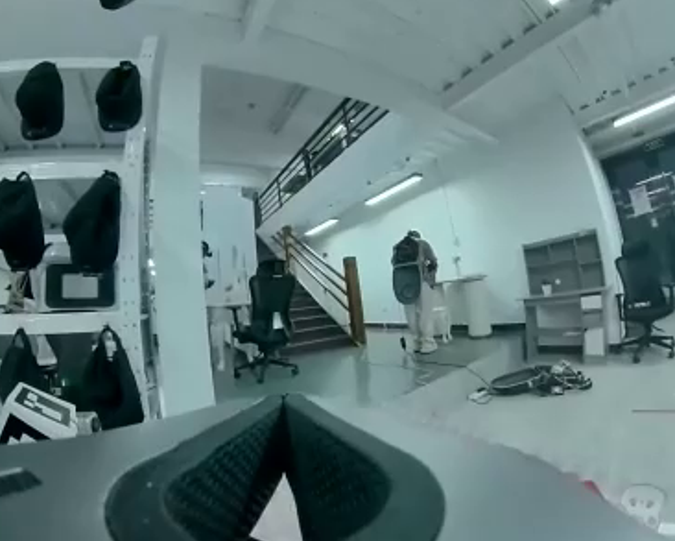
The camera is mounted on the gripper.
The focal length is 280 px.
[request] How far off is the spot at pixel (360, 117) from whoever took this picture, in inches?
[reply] 158.1
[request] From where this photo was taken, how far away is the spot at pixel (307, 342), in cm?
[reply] 380.3
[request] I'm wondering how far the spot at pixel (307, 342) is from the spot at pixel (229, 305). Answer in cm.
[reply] 125.8
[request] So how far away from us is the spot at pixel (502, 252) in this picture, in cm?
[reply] 348.9
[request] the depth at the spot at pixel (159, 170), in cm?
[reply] 107.5
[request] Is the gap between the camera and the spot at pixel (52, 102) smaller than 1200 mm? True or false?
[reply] True
